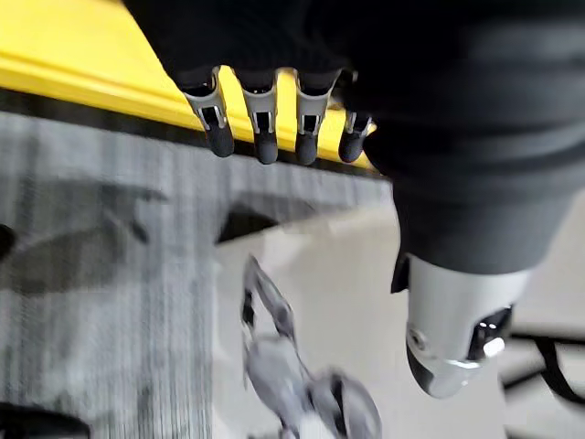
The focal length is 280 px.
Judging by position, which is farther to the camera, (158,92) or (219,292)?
(219,292)

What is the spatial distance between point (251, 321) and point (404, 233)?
41.2 cm

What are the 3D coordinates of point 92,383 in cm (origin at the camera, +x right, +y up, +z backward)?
(-34.3, -25.9, -45.0)

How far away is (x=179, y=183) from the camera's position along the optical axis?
1.985 feet

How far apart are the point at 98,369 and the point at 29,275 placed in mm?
188

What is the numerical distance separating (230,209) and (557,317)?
60.1 cm

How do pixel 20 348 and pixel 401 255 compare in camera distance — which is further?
pixel 20 348

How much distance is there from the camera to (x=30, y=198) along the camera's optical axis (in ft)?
1.515

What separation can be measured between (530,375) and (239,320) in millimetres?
410

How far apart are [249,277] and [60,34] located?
420mm

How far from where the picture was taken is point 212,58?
74 millimetres

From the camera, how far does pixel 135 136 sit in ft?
1.877

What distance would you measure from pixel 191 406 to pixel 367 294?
1.557 ft

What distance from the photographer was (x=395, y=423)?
0.231 meters

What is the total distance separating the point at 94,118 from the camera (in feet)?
1.759

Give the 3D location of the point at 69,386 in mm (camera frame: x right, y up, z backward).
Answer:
(-367, -254, -432)

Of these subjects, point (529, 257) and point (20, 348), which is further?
point (20, 348)

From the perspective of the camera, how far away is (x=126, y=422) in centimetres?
46.6

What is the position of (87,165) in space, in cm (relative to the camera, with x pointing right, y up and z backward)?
(-40.1, 11.4, -51.7)

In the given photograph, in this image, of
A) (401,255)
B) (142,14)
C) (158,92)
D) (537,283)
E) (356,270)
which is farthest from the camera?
(158,92)

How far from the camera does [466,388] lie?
0.630 ft

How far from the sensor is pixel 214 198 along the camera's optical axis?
64.2 cm

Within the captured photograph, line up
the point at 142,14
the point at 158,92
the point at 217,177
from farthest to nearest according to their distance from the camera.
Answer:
the point at 217,177 → the point at 158,92 → the point at 142,14
